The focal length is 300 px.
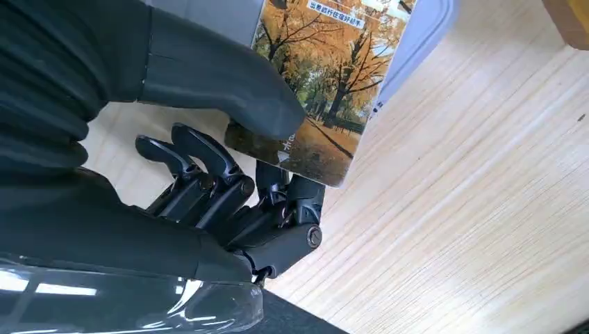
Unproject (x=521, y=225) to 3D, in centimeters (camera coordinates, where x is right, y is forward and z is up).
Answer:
(15.8, 20.7, -3.9)

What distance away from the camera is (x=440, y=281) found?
0.23 m

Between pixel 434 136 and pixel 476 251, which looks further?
pixel 476 251

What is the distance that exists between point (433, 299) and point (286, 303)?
11.6cm

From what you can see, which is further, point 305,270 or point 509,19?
point 305,270

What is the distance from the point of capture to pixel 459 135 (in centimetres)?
17.2

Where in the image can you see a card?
(324, 83)

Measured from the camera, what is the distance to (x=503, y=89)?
164 mm

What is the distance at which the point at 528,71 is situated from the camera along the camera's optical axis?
162mm

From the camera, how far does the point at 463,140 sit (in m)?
0.17

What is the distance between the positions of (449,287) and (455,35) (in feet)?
0.60

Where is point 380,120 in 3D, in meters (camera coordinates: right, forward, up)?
(0.047, 0.165, 0.027)

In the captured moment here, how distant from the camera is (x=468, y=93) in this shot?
0.534ft

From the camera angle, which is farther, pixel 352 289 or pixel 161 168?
pixel 352 289

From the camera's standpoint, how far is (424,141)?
0.17 meters

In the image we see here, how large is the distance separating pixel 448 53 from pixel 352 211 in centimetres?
10.2

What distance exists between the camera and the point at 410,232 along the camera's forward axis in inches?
7.90

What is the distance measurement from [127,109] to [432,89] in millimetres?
165
